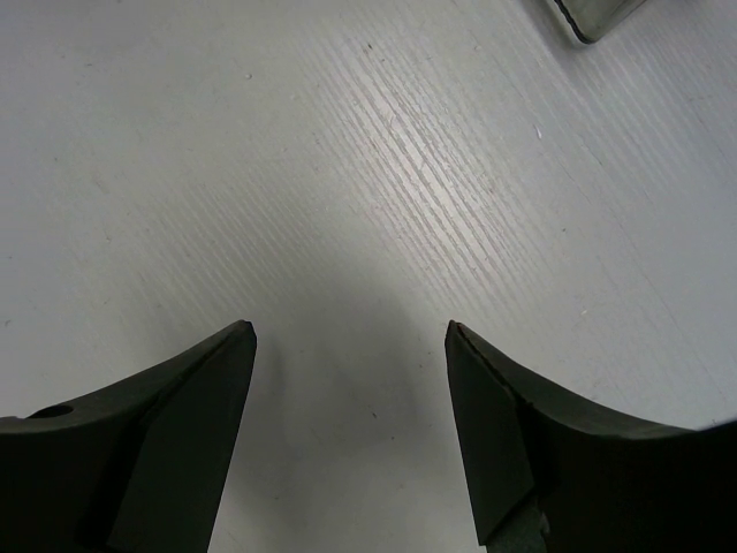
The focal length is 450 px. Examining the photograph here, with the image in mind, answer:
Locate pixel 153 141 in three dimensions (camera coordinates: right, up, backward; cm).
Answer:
(-9.6, 6.3, -19.9)

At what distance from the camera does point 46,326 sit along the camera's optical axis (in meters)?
0.207

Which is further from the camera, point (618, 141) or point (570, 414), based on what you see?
point (618, 141)

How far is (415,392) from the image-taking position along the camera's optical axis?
0.683 ft

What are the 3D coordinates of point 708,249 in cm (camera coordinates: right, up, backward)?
(15.4, 1.5, -20.1)

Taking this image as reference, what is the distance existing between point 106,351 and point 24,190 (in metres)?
0.081

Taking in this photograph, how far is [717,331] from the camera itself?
20.4 cm

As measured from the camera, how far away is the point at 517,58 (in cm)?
19.5

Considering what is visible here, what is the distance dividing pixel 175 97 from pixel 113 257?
0.077 m

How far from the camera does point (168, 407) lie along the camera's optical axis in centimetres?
8.7

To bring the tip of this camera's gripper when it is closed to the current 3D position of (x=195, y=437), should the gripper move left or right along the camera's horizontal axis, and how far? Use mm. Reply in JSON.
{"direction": "left", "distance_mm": 33}

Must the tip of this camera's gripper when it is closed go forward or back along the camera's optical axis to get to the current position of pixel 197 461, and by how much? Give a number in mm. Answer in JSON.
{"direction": "back", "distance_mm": 47}

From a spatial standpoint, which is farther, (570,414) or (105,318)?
(105,318)

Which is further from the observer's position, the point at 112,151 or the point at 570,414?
the point at 112,151

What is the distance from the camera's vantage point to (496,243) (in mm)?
202

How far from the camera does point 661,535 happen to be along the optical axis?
4.8 centimetres

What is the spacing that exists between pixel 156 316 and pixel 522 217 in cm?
17.2

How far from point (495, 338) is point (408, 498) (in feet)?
0.284

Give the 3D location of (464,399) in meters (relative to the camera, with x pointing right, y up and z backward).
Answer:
(0.027, -0.033, -0.128)

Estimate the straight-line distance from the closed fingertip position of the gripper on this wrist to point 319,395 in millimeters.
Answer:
71

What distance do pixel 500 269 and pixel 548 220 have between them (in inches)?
1.19

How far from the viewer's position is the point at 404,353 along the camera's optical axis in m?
0.207

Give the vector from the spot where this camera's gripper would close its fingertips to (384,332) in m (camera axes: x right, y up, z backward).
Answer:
(0.013, -0.006, -0.056)

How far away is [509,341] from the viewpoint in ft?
0.675
